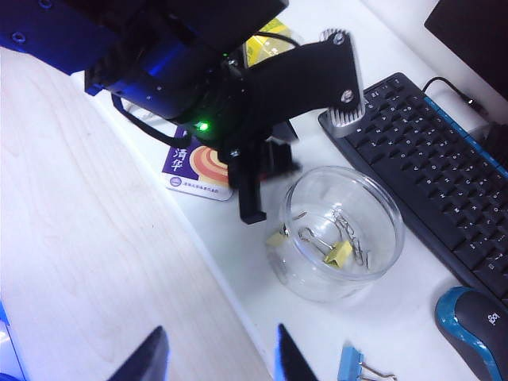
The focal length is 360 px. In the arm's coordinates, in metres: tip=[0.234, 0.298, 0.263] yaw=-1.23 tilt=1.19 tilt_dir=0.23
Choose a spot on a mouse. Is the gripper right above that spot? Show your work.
Mouse: pixel (471, 321)
Spot straight below the gripper: below the image
Gap right in the image: about 0.230 m
Gap up in the image: about 0.064 m
Image right, in the arm's axes = (cos(yaw), sin(yaw)) = (cos(-1.23), sin(-1.23)) = (0.334, -0.942)
Image up, in the arm's axes = (-sin(yaw), cos(yaw)) = (0.942, 0.334)
Move = gap right * image right + gap up * image up = 0.230 * (0.334, -0.942) + 0.064 * (0.942, 0.334) = (0.137, -0.195) m
Goal = tip + move = (0.234, 0.298) + (0.137, -0.195) = (0.371, 0.103) m
Distance to move = sqrt(0.137^2 + (-0.195)^2) = 0.238 m
Lined up (within 0.02 m)? 0.238 >= 0.02, so no
